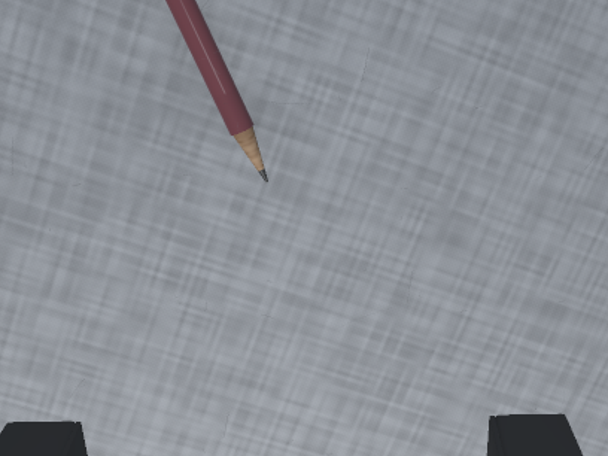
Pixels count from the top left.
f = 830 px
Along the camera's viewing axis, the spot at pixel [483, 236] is 0.362 meters out.
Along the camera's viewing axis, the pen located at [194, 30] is 0.319 meters out.
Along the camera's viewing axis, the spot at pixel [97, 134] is 0.342 meters out.
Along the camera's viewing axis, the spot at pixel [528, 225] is 0.361 meters out.
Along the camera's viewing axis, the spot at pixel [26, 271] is 0.360 meters out.
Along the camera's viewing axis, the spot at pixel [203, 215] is 0.354 meters out.
